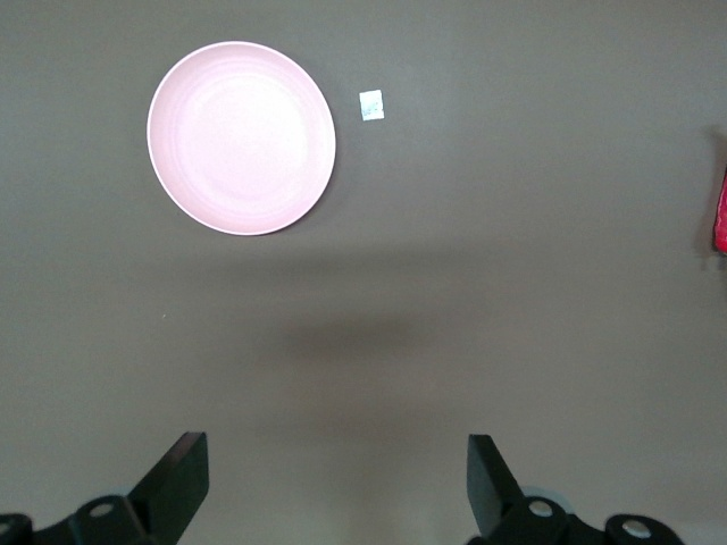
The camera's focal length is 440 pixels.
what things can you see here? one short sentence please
a round plate, a small whitish square, part of a red object at the right edge, and the gripper's two black fingers on a grey surface.
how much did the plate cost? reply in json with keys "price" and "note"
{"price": null, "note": "can't tell the price from a photo"}
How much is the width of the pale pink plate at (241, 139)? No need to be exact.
20cm
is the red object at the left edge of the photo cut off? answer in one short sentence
the red object is cut off, but it's at the right edge, not the left.
